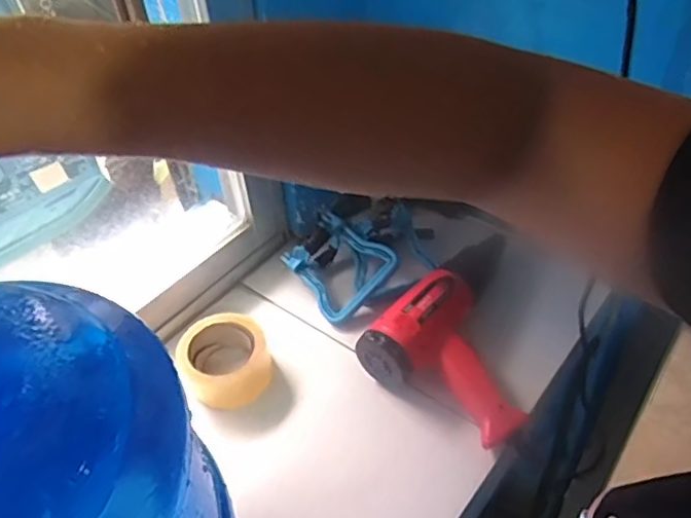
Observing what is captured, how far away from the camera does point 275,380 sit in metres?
0.72

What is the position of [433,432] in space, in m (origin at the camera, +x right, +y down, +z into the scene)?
(0.098, 0.194, 0.676)

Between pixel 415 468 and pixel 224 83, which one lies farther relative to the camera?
pixel 415 468

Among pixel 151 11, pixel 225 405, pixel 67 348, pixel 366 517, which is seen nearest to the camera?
pixel 67 348

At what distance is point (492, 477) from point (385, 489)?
4.67 inches

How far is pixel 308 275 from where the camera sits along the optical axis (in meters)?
0.81

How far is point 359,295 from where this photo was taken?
77.8 cm

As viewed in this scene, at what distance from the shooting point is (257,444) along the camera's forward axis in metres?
0.67

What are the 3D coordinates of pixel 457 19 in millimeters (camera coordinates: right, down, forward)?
(142, -306, 772)

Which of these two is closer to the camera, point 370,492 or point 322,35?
point 322,35

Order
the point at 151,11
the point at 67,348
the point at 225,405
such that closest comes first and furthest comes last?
the point at 67,348
the point at 225,405
the point at 151,11

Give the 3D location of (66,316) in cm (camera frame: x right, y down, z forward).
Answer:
(-14.7, 3.0, 31.4)

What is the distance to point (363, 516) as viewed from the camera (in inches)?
24.48

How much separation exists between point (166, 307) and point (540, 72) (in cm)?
66.7

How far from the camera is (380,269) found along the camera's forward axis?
773 mm

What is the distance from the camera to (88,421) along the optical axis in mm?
265

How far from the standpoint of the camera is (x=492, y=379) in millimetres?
670

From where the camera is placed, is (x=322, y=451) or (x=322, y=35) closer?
(x=322, y=35)

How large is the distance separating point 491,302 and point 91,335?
21.24 inches

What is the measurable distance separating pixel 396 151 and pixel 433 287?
18.29 inches

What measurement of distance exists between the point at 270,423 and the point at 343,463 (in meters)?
0.10

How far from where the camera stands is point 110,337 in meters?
0.31

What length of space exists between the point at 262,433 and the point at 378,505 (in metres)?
0.15
